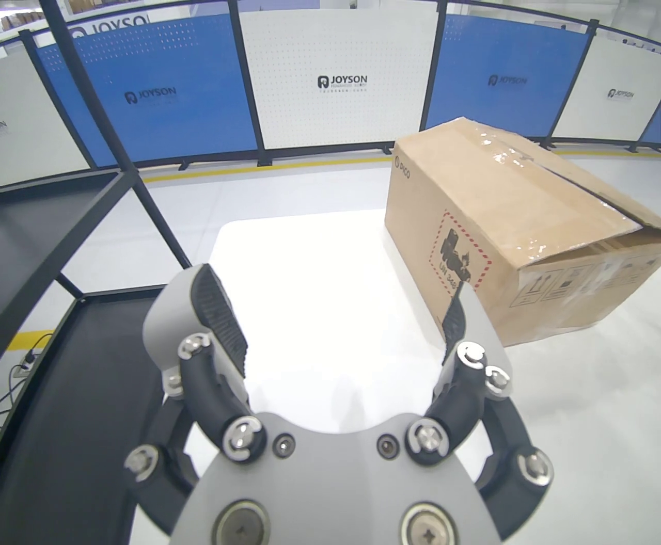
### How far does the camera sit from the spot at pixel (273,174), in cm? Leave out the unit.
214.3

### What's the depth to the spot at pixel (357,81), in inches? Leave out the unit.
76.8

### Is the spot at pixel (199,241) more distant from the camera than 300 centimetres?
no

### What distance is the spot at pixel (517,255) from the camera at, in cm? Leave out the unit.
20.5

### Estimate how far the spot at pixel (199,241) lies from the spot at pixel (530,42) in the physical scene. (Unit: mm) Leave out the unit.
3066

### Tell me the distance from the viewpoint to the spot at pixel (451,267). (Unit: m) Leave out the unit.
0.289

